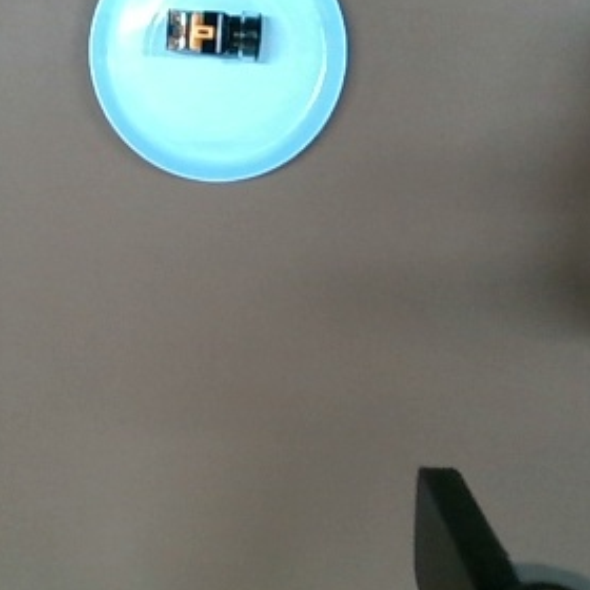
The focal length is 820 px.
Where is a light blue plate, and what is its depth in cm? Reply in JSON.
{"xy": [205, 119], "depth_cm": 60.5}
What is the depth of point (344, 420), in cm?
65.0
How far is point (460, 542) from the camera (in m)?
0.12
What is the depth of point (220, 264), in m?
0.63
